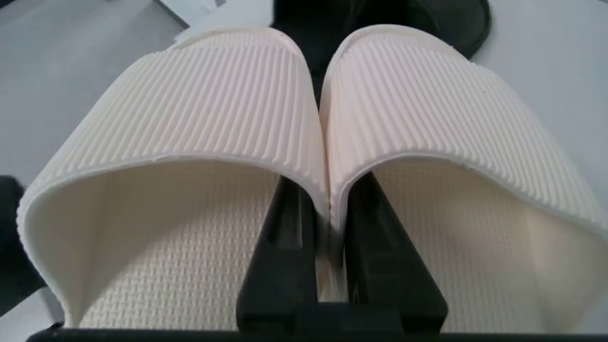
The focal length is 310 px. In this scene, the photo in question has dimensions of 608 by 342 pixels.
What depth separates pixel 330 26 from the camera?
0.297m

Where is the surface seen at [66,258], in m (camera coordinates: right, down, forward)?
(-0.091, 0.034, 0.117)

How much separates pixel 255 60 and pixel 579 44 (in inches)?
13.29

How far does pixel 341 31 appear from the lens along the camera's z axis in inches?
11.44

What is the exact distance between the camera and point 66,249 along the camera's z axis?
0.384ft

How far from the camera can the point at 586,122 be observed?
261mm

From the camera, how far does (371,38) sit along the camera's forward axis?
16.2 centimetres

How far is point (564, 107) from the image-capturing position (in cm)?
26.8

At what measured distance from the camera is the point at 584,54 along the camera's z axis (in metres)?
0.292

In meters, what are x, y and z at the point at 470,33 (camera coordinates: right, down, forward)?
(0.164, -0.135, 0.304)

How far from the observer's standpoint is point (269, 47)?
154 mm

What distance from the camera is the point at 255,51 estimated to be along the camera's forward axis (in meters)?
0.147

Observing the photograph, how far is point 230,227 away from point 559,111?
0.296 metres

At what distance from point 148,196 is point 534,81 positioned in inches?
12.97

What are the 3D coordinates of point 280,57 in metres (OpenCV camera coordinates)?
(-0.011, -0.053, 0.146)

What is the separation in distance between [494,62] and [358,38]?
20.3 centimetres
